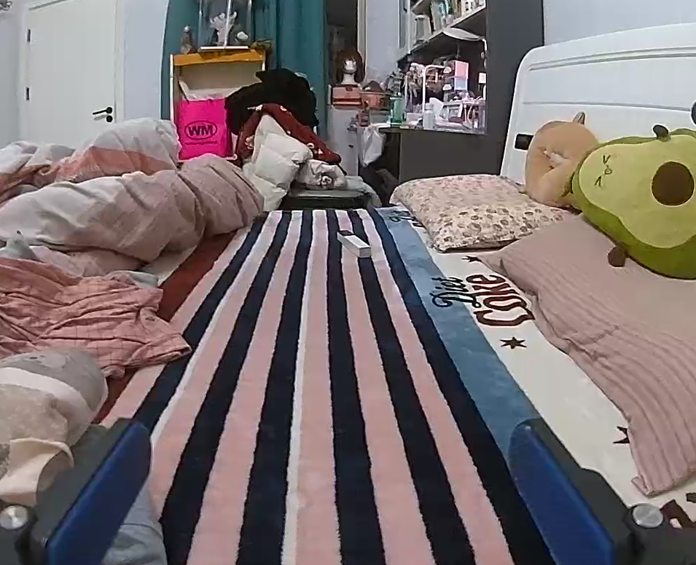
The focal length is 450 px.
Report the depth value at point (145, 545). 21.2 cm
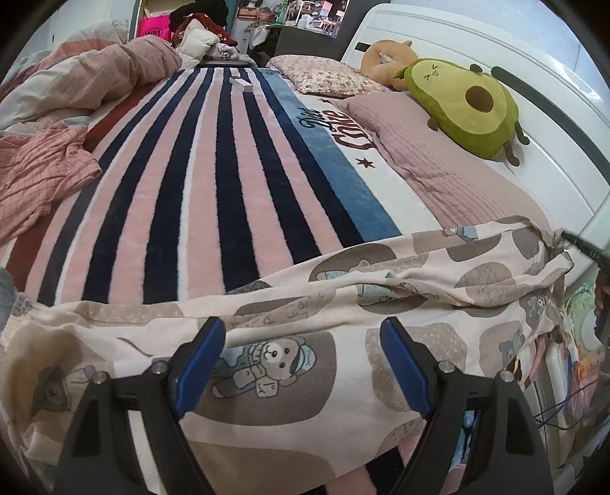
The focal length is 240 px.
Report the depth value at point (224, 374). 12.6 cm
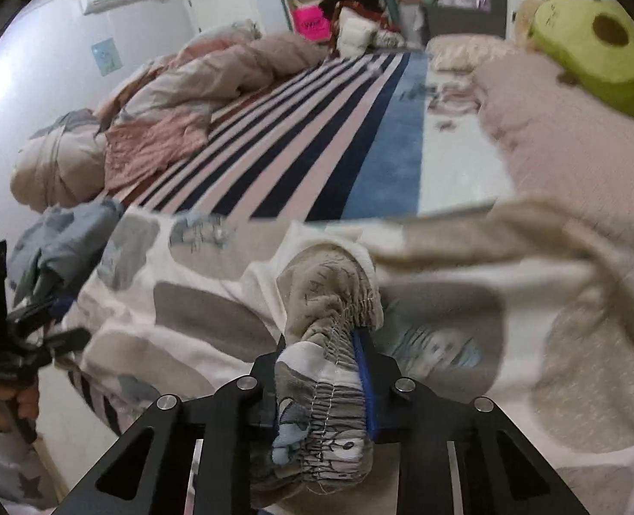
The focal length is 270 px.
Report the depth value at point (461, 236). 14.4 cm
